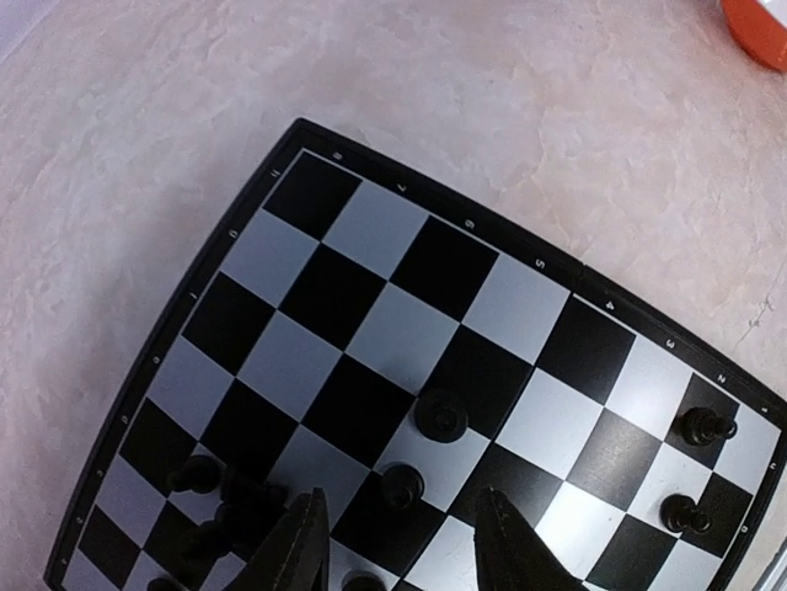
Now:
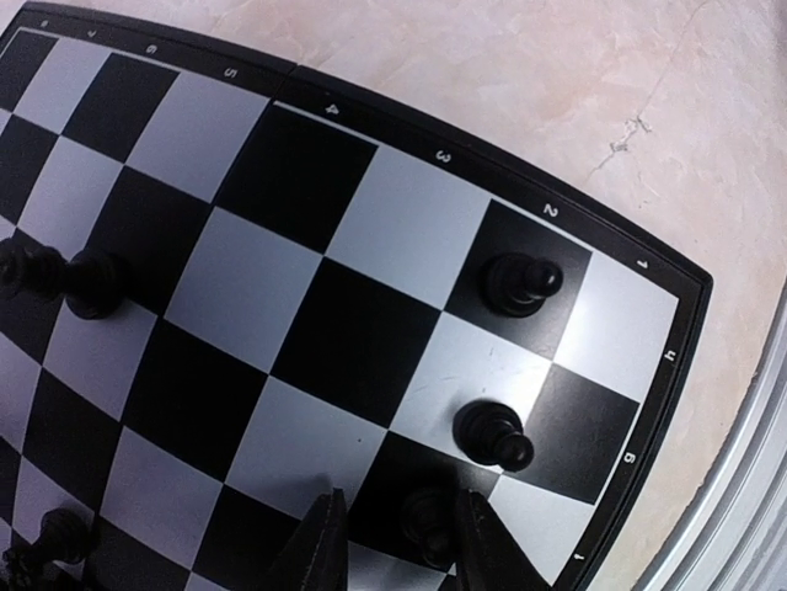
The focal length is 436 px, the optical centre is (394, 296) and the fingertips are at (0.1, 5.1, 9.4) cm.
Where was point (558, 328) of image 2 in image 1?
[718, 451]
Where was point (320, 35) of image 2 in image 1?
[579, 226]
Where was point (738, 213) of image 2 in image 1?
out of view
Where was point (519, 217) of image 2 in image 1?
[705, 383]
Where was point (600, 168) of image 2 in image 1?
[742, 339]
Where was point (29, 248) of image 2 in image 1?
[360, 373]
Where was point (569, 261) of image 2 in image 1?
[728, 410]
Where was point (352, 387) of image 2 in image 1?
[611, 487]
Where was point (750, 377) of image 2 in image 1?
out of view
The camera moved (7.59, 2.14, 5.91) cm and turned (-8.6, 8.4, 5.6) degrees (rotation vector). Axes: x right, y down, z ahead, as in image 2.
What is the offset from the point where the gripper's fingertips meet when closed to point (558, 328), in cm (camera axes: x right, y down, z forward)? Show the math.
Same point in image 1: (718, 451)
Lens distortion: too large to triangulate
Depth: about 10.6 cm
Right of the camera: about 4.2 cm
Down from the camera: about 0.8 cm
Offset = (right, down, depth) - fingertips = (4.2, 0.8, 10.6) - (0.1, 5.1, 9.4) = (4.1, -4.3, 1.2) cm
Between the fingers? no
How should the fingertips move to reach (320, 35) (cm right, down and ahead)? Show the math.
Same point in image 1: (579, 226)
Lens distortion: too large to triangulate
Depth: about 12.5 cm
Right of the camera: about -2.5 cm
Down from the camera: about -8.6 cm
Offset = (right, down, depth) - fingertips = (-2.5, -8.6, 12.5) - (0.1, 5.1, 9.4) = (-2.6, -13.7, 3.1) cm
Between the fingers? no
